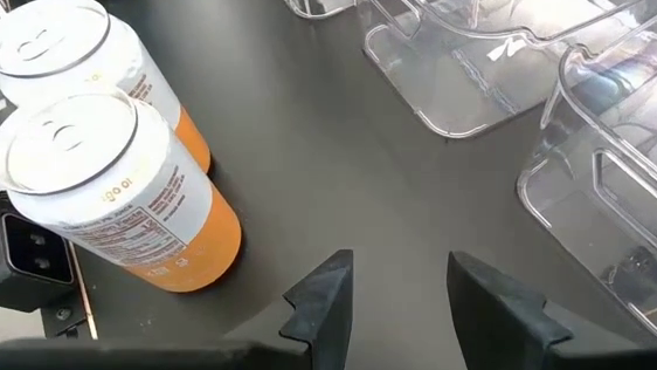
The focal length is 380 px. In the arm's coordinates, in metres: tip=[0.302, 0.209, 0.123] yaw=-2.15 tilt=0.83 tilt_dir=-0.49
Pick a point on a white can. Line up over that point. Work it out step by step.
White can: pixel (101, 176)
Spot straight below the gripper: (404, 326)
Offset right in the image ≈ -0.113 m
Offset up in the image ≈ 0.038 m
Image right, in the arm's axes = (cos(yaw), sin(yaw)) = (cos(-2.15), sin(-2.15)) = (-0.547, -0.837)
Image up, in the arm's axes = (-sin(yaw), cos(yaw)) = (0.837, -0.547)
Move = offset right × image right + offset up × image up = -0.113 × (-0.547, -0.837) + 0.038 × (0.837, -0.547) = (0.094, 0.074) m
Goal = tip + move = (0.302, 0.209) + (0.094, 0.074) = (0.396, 0.283) m
Distance to move = √(0.094² + 0.074²) = 0.120 m
Already lined up (within 0.02 m)? 0.120 ≥ 0.02, so no
